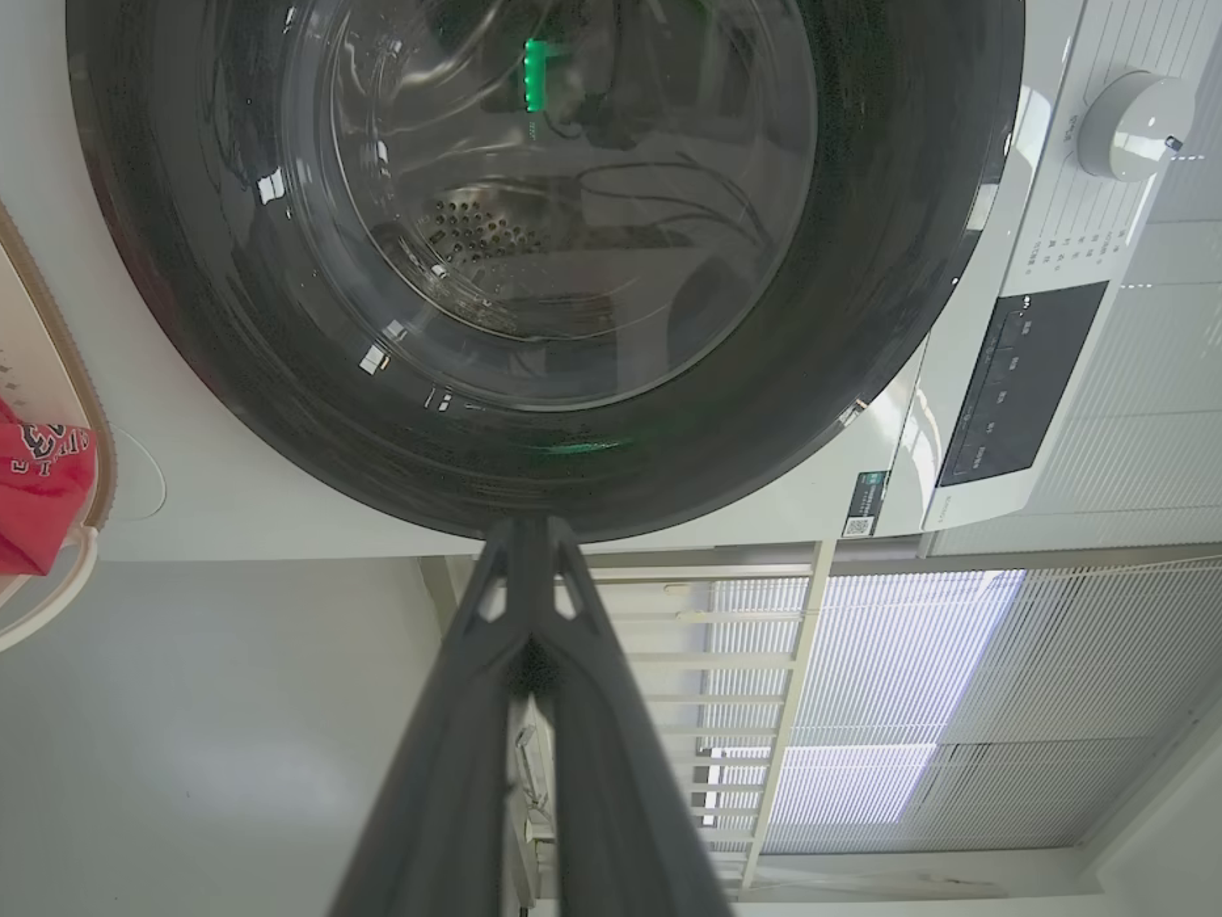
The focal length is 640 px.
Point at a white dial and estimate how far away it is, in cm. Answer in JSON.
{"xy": [1137, 125], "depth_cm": 38.3}
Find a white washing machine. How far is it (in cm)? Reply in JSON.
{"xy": [1020, 295], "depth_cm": 45.3}
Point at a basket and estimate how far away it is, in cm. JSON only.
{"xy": [0, 337], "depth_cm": 45.5}
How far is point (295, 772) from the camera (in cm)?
112.2
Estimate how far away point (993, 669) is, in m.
1.998
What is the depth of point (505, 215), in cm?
46.3
